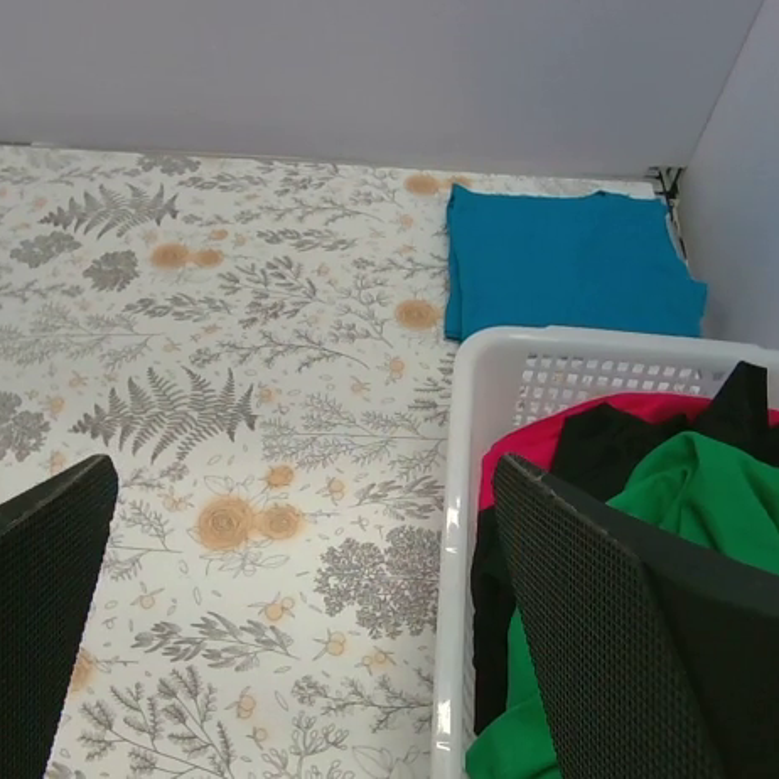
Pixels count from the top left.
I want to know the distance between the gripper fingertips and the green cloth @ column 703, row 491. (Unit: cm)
around 29.3 centimeters
